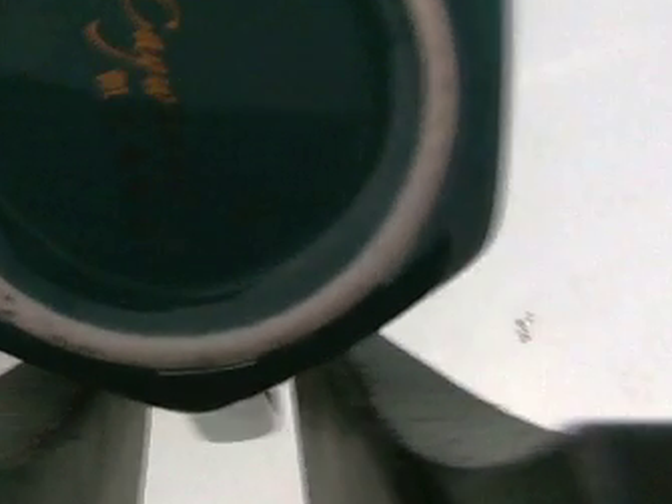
Of point <532, 326> and point <251, 326>, nearest the camera position is point <251, 326>.
Point <510, 426> has a depth from the camera of 80 mm.
The z-distance from the camera to point <153, 85> is 74 mm.
The scene depth at point <241, 378> is 81 mm.
From the lens, point <73, 41> is about 71 mm away.
